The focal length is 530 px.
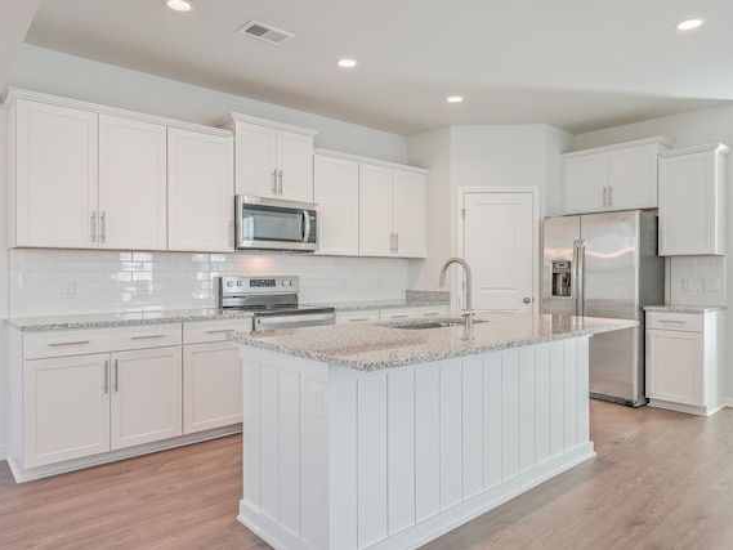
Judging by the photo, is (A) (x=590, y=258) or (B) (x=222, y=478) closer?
(B) (x=222, y=478)

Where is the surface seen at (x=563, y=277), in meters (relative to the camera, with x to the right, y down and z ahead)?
(1.85, 0.02, 4.98)

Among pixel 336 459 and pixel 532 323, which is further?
pixel 532 323

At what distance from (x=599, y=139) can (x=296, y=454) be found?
479cm

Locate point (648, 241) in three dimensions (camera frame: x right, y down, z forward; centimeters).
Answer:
(247, -29, 466)

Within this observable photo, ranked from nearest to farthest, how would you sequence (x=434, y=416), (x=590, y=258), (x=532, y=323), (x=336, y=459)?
(x=336, y=459) → (x=434, y=416) → (x=532, y=323) → (x=590, y=258)

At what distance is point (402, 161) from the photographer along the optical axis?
5.79 metres

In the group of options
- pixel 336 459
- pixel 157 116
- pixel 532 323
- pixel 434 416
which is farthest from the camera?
pixel 157 116

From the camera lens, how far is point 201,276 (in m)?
4.19

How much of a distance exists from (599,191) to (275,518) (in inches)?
170

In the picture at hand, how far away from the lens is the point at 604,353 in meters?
4.77

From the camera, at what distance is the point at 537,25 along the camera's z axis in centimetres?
315

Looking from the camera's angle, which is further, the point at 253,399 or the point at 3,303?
the point at 3,303

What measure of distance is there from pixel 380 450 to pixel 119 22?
2840 millimetres

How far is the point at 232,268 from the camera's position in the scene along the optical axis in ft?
14.4

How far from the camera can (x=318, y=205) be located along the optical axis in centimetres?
462

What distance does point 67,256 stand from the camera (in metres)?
3.56

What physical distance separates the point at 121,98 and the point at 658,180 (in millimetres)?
4483

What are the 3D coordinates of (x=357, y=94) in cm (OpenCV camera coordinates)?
(-7, -150, 443)

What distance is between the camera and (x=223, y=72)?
3914mm

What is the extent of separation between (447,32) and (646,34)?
1213 millimetres

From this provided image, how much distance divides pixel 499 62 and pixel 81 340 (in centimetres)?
326

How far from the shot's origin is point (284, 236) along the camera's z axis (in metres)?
4.27
